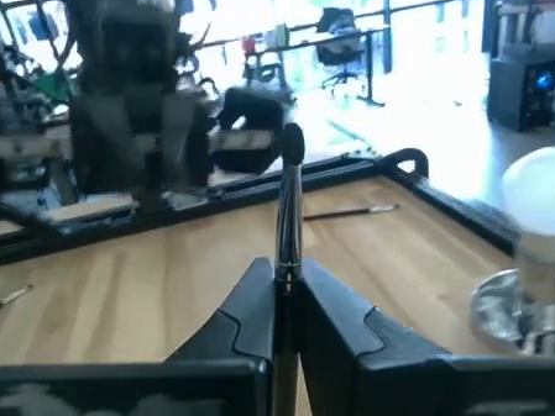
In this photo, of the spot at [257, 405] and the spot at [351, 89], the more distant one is the spot at [351, 89].
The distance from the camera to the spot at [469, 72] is 421.7 centimeters.
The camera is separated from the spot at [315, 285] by 8.6 centimeters.
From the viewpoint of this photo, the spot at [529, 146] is 278.7 centimeters away.
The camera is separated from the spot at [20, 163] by 22.7 centimeters.
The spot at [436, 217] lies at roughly 50.7 centimeters from the camera.
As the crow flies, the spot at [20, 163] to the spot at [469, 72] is 470.9 centimeters.
